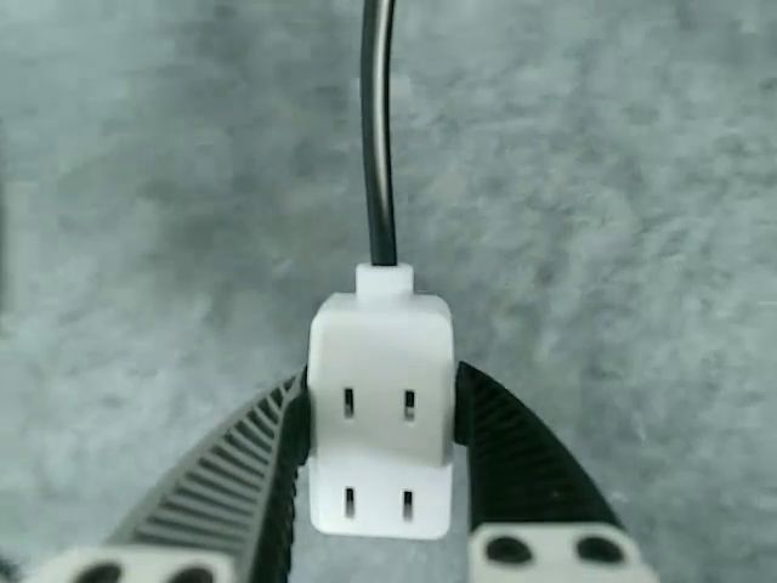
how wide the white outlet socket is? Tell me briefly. About 30 millimeters.
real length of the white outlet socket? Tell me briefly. Somewhere around 59 millimeters.
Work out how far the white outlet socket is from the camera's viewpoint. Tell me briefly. 113 millimeters, roughly.
